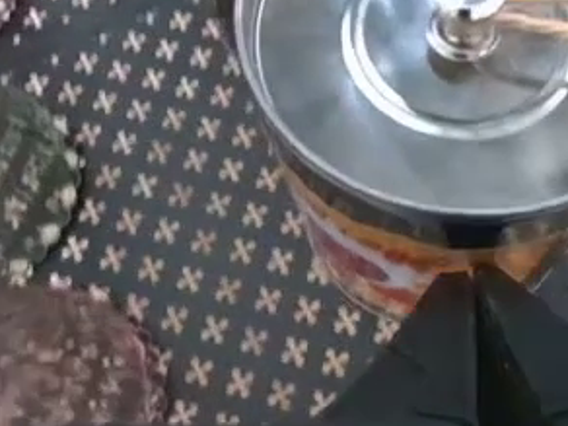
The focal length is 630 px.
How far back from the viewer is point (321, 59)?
0.330ft

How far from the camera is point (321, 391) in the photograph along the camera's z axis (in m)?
0.170

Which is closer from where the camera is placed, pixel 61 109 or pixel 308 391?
pixel 308 391

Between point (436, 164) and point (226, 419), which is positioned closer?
point (436, 164)

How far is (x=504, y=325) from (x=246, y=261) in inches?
4.50

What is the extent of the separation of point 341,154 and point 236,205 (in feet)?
0.329

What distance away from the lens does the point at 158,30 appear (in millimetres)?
216

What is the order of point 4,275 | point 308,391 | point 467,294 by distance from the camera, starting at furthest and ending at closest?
point 4,275 > point 308,391 > point 467,294

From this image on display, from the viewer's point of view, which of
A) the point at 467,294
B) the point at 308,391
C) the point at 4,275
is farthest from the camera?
the point at 4,275

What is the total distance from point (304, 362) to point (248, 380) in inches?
0.60

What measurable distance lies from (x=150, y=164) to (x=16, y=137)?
4.2 centimetres

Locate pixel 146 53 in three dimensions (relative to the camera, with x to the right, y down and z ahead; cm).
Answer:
(-4.3, -5.1, 21.3)

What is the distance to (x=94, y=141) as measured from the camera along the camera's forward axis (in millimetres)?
205

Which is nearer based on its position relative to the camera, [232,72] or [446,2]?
[446,2]

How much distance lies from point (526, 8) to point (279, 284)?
107 millimetres

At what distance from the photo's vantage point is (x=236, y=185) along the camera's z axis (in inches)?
7.61

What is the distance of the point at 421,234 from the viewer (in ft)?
0.318

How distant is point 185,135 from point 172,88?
17 millimetres

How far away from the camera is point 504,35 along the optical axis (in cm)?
9.7

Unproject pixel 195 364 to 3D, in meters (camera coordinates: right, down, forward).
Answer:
(-0.022, 0.040, 0.178)

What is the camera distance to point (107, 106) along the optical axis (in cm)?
20.9

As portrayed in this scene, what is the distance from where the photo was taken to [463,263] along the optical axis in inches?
4.22

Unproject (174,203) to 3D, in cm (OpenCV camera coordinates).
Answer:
(-3.1, -0.3, 19.5)
